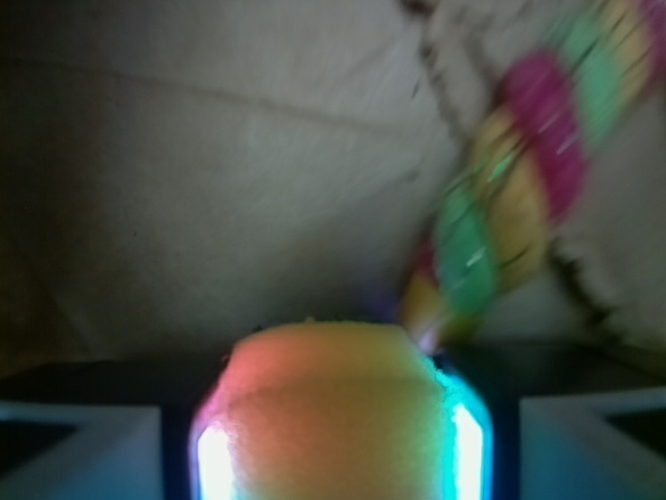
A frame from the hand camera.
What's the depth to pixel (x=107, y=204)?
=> That's 7.1 centimetres.
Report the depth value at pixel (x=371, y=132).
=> Around 6.9 centimetres.
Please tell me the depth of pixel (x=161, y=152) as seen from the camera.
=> Its depth is about 6.9 centimetres.
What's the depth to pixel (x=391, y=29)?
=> Roughly 6.5 centimetres.
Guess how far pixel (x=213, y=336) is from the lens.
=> The camera is 7.5 centimetres from pixel (x=213, y=336).
